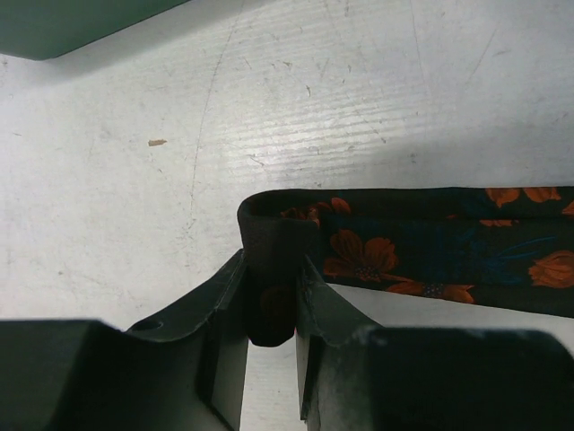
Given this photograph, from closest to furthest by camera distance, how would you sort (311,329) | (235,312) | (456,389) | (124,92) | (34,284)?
(456,389), (311,329), (235,312), (124,92), (34,284)

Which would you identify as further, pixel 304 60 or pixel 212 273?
pixel 212 273

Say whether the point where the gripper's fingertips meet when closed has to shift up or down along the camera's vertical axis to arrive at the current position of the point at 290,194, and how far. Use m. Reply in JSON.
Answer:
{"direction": "up", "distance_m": 0.031}

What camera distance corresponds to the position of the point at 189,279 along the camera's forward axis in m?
0.222

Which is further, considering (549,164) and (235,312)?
(549,164)

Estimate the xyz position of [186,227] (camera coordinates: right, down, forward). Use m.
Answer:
(-0.060, 0.005, 0.216)

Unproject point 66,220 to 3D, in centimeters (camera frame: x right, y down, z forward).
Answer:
(-15.0, 0.1, 24.0)

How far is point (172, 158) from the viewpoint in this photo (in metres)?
0.211

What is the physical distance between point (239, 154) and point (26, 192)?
0.164 meters

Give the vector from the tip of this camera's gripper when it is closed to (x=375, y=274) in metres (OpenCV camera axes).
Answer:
(0.053, 0.012, 0.038)

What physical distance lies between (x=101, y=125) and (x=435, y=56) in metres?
0.195

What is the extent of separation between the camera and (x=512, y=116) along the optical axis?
161mm

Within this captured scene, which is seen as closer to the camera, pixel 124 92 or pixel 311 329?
pixel 311 329

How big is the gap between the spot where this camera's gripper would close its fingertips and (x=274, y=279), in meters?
0.021

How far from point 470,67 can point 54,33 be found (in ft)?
0.707

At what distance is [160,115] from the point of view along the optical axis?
20.8 centimetres

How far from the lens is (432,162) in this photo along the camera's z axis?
0.174 metres

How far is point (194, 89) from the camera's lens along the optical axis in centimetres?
20.0

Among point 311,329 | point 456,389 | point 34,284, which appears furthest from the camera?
point 34,284

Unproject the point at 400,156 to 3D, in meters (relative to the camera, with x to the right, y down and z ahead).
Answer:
(0.058, -0.032, 0.177)

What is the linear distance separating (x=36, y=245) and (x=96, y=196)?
6.8 cm

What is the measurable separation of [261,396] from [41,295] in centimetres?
17.8

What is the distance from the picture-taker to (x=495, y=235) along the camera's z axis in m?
0.165

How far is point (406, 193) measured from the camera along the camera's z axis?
177 mm

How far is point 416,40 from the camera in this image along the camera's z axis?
0.546 ft

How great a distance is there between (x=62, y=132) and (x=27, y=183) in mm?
49

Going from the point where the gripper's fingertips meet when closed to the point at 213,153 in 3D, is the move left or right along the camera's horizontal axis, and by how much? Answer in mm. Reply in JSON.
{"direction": "left", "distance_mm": 36}
